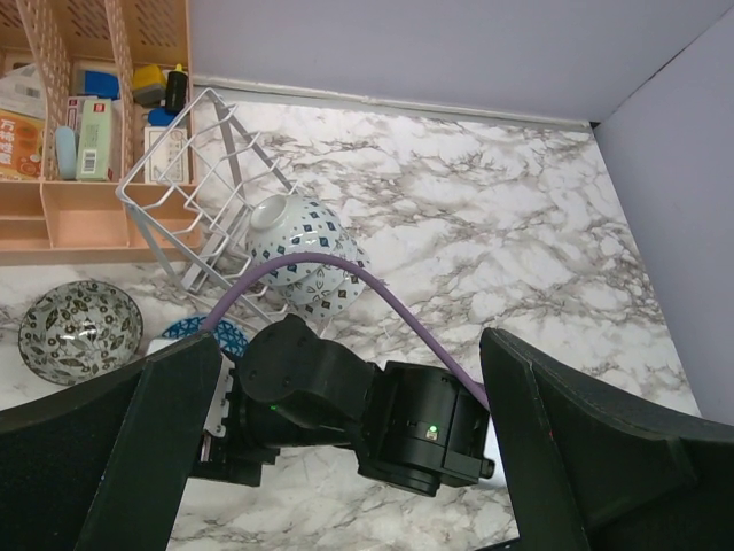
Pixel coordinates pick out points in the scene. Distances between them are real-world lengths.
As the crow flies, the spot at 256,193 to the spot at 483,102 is 50.3 cm.
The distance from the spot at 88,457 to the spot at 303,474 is 51.9 cm.
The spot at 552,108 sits 94.6 cm from the camera.
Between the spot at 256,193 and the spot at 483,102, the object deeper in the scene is the spot at 483,102.
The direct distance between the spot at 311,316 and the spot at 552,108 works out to 73.4 cm.
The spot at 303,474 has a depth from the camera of 55.5 cm.
